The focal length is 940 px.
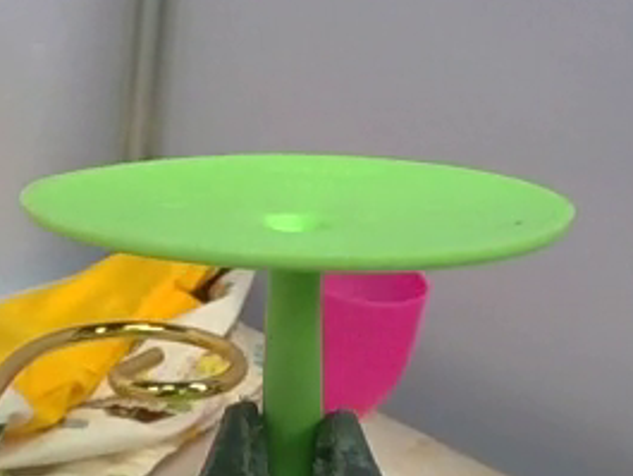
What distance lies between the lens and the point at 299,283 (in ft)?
0.409

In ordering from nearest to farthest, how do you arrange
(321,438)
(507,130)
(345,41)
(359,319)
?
(321,438) → (359,319) → (507,130) → (345,41)

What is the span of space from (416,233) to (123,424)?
1.698 feet

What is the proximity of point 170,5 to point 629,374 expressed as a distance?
51.5cm

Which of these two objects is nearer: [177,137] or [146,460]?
[146,460]

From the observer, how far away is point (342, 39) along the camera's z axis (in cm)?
77.3

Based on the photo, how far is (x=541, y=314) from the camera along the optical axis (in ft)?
2.338

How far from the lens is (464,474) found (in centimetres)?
67.4

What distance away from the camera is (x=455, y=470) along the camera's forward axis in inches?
26.74

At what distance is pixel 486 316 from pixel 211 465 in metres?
0.646

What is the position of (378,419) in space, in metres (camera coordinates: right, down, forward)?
(0.049, 0.143, 0.727)

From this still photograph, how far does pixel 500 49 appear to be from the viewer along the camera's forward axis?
698mm

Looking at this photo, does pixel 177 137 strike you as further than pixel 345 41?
Yes

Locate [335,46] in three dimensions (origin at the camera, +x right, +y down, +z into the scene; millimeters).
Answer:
(15, -155, 779)

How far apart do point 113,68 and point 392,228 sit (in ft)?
2.652

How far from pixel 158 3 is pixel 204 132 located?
0.123 metres

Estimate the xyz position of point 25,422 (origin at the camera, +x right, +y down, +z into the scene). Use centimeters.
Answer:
(-17.2, 10.9, 54.1)

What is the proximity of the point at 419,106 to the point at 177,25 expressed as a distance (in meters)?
0.260

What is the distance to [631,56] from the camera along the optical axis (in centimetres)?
64.6

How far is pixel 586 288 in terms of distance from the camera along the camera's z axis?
2.262 feet

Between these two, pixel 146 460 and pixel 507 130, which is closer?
pixel 146 460

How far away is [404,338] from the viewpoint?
0.550 m

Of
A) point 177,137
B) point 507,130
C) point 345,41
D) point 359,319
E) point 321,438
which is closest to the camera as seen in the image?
point 321,438
